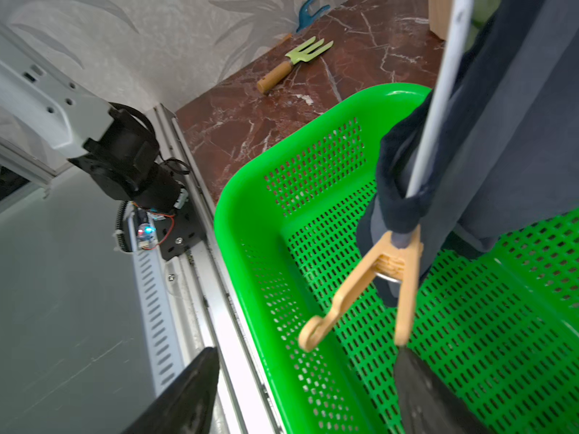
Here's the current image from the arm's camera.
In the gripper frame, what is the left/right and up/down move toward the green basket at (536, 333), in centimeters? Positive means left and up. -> -20.4, -9.4
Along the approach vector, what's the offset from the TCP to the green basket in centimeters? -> 9.1
